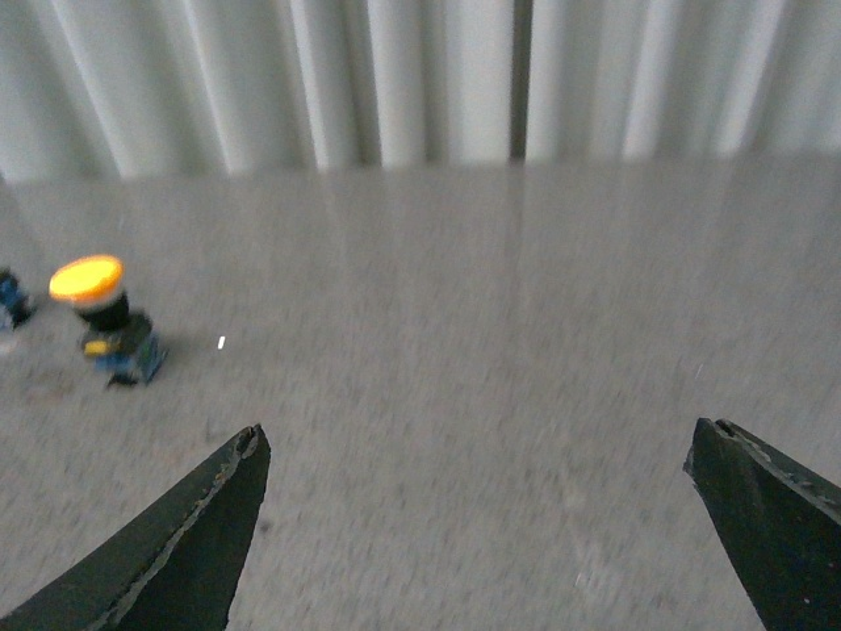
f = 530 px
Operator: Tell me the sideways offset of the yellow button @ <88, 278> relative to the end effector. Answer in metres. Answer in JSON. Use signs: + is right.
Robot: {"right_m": -0.194}
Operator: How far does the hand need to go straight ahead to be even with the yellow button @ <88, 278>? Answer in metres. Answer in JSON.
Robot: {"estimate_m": 0.187}
